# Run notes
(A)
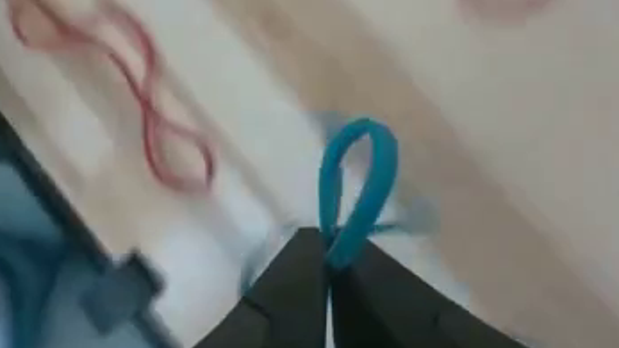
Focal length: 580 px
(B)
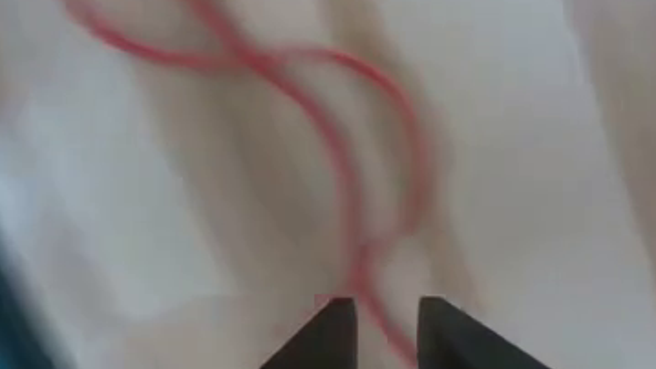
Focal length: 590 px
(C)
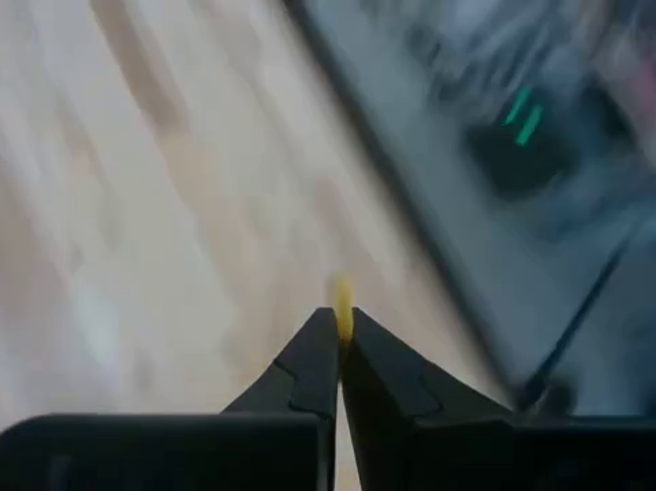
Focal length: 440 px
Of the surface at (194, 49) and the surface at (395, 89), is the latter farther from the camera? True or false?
True.
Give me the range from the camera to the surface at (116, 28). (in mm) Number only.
320
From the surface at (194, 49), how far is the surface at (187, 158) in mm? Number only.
115
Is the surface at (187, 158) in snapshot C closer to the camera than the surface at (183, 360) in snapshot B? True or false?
False.
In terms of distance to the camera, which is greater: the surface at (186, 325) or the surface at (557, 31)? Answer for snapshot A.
surface at (186, 325)
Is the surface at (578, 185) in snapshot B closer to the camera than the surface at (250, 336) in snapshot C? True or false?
True.
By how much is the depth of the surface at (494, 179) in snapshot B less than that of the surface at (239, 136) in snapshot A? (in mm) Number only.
118
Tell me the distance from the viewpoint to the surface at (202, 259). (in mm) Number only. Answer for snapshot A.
269
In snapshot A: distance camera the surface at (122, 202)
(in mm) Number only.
283
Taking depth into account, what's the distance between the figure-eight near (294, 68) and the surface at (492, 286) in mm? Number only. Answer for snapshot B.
62
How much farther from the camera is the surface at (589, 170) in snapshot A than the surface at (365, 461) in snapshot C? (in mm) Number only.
102
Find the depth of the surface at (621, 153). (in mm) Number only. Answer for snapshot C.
570
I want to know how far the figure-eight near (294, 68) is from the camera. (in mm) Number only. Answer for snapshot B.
125
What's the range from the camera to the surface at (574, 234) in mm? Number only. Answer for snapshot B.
121
